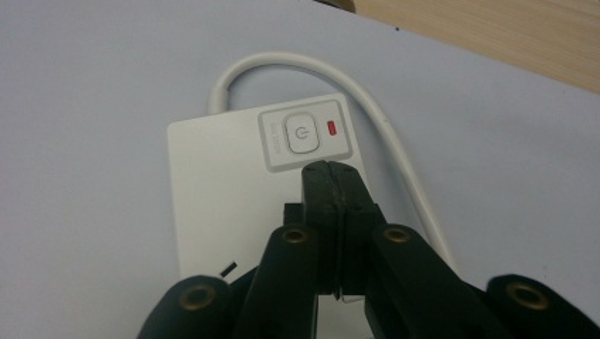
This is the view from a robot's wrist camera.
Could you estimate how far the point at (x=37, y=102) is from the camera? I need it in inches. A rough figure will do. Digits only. 7
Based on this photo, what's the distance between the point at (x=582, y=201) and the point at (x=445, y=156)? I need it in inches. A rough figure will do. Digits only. 3
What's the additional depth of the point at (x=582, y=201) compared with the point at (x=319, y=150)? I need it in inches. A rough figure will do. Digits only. 1
